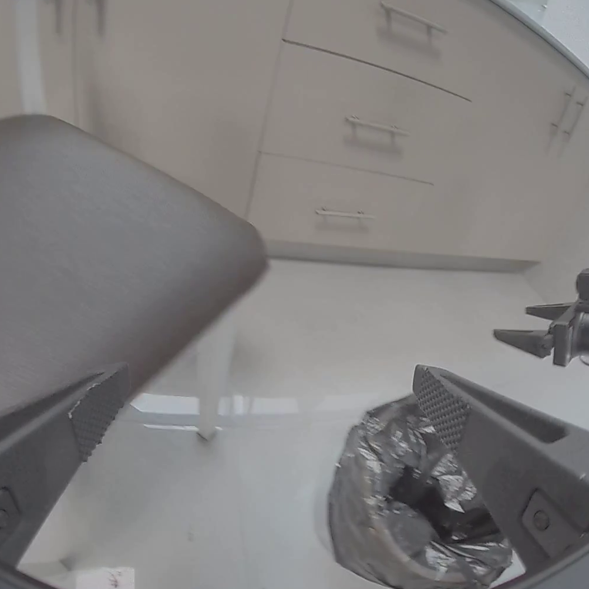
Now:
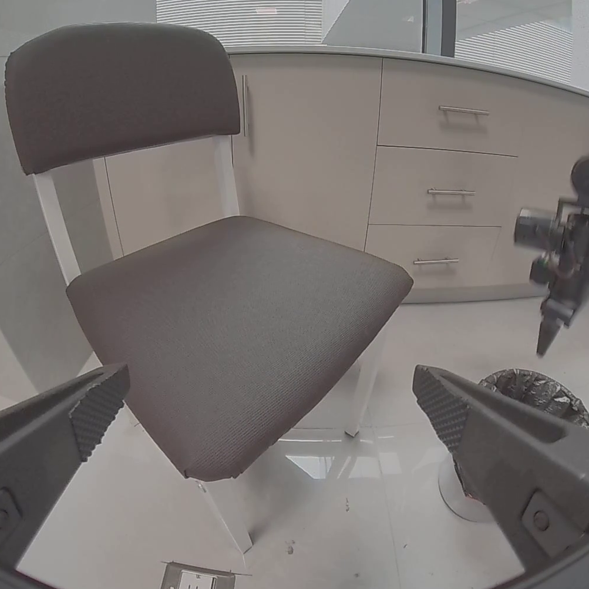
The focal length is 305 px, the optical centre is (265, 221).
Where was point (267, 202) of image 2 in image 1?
[122, 105]
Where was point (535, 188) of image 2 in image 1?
[485, 147]
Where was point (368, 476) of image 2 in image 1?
[221, 497]
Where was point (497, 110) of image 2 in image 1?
[458, 32]
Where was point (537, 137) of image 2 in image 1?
[499, 83]
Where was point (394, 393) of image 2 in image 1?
[271, 380]
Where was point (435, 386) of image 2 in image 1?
on the gripper
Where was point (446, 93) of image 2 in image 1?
out of view
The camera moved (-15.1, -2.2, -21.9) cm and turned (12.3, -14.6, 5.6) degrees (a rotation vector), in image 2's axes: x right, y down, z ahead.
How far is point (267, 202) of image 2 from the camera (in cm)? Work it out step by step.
Match in image 1: (122, 105)
Lens distortion: too large to triangulate
Estimated depth ≈ 83.4 cm
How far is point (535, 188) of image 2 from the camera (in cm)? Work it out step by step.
Match in image 1: (485, 147)
Lens distortion: too large to triangulate
Estimated depth ≈ 74.6 cm
